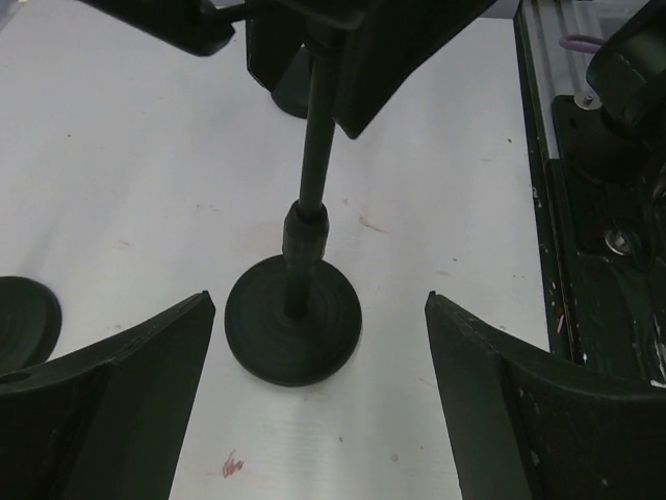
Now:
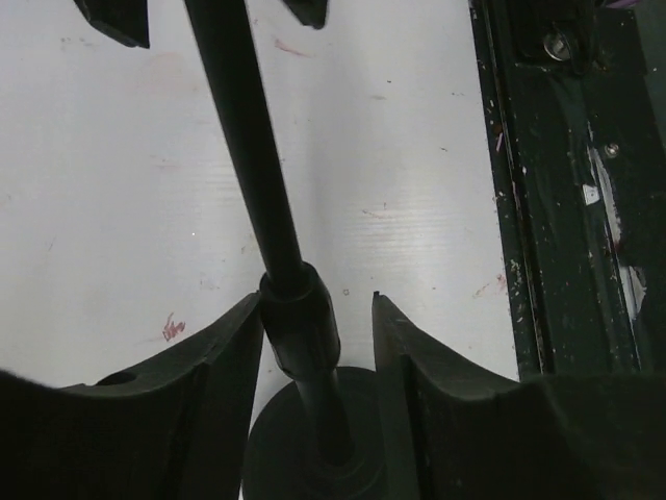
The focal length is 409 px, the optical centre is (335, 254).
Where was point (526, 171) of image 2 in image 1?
[586, 358]
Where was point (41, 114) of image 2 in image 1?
[169, 260]
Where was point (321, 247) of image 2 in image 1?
[376, 408]
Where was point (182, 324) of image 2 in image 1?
[241, 463]
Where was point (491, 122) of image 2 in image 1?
[552, 303]
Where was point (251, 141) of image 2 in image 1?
moved
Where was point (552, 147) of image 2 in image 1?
[615, 336]
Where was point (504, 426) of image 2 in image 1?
on the gripper
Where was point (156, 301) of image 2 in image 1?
[223, 436]
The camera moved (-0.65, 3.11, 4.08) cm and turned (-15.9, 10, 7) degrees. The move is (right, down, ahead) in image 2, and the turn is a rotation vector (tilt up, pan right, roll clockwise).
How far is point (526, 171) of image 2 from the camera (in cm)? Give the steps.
Match in image 1: (586, 358)
Lens distortion: small
Without the rotation = (586, 358) rotated by (15.9, -10, -7) degrees = (495, 215)
Parallax in y = 215 - 171 = 44 px
Pixels from centre = 215 - 254 = -39 px
Depth = (focal length · move down - pixels from centre · move ahead) / parallax = (409 · 3.11 - (-39) · 4.08) / 44 = (1271.99 - (-159.12)) / 44 = 1431.11 / 44 = 32.5 cm
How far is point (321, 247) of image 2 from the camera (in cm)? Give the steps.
Match in image 1: (376, 408)
Lens distortion: small
Without the rotation = (376, 408) rotated by (15.9, -10, -7) degrees = (314, 286)
Parallax in y = 286 - 247 = 39 px
Pixels from centre = 286 - 254 = 32 px
Depth = (focal length · move down - pixels from centre · move ahead) / parallax = (409 · 3.11 - 32 · 4.08) / 39 = (1271.99 - 130.56) / 39 = 1141.43 / 39 = 29.3 cm
